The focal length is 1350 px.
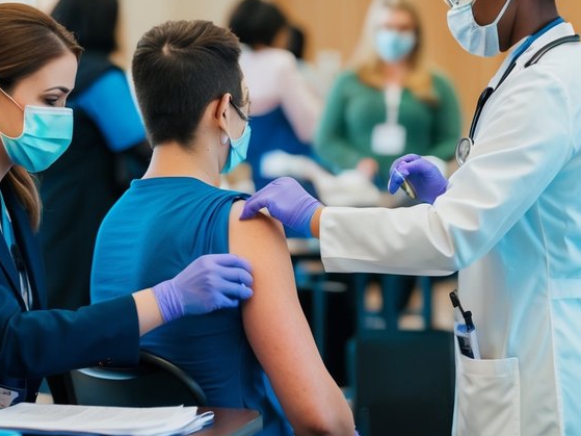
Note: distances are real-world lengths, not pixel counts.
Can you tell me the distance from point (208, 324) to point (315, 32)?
7.93m

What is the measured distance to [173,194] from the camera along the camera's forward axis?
82.2 inches

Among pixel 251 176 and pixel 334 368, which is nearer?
pixel 334 368

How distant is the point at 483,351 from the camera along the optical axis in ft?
7.01

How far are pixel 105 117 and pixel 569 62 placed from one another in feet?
5.56

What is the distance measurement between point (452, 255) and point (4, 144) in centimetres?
74

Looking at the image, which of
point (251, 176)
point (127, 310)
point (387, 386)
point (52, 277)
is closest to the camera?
point (127, 310)

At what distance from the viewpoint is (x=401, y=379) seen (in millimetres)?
2644

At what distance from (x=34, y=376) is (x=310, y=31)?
7988mm

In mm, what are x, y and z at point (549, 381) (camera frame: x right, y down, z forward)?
(388, 244, 2059)

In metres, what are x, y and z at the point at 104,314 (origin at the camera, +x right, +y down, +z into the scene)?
(-0.26, 0.14, 1.91)

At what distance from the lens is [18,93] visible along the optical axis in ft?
7.15

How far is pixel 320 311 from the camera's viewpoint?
464 centimetres

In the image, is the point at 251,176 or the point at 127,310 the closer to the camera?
the point at 127,310

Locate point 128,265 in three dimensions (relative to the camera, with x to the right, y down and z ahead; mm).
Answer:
(-253, 74, 2109)

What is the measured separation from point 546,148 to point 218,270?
0.52 metres

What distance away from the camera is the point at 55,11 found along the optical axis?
3.65m

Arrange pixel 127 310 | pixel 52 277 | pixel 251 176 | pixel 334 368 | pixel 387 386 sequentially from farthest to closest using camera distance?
pixel 251 176 → pixel 334 368 → pixel 52 277 → pixel 387 386 → pixel 127 310

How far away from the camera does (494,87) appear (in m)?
2.14

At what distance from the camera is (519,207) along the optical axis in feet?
6.61

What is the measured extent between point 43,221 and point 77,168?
0.55ft

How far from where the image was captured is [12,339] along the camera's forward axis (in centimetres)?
192

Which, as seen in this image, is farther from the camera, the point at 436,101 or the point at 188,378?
the point at 436,101
